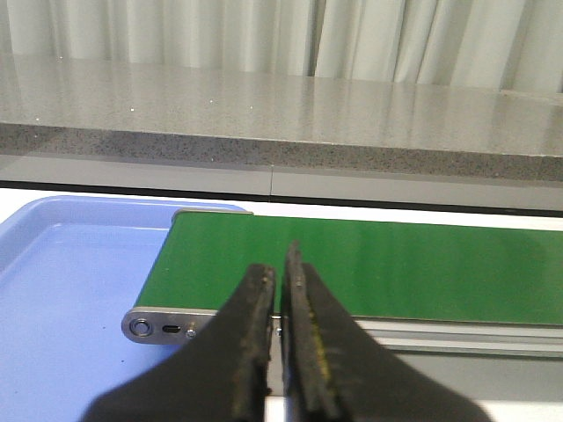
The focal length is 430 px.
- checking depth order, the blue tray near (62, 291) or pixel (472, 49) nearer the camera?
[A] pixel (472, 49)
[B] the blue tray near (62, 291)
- B
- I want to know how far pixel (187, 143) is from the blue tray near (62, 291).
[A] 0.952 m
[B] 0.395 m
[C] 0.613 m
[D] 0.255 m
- D
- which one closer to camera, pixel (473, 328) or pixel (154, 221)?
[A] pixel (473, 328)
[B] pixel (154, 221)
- A
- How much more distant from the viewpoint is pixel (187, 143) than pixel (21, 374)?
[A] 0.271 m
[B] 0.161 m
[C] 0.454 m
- A
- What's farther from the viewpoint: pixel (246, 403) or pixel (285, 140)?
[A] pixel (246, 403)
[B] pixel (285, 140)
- B
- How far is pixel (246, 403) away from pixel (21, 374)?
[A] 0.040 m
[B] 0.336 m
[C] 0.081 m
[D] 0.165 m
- B
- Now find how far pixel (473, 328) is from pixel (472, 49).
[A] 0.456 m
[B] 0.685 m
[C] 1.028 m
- C
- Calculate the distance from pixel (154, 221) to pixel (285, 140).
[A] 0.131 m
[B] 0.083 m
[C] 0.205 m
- C
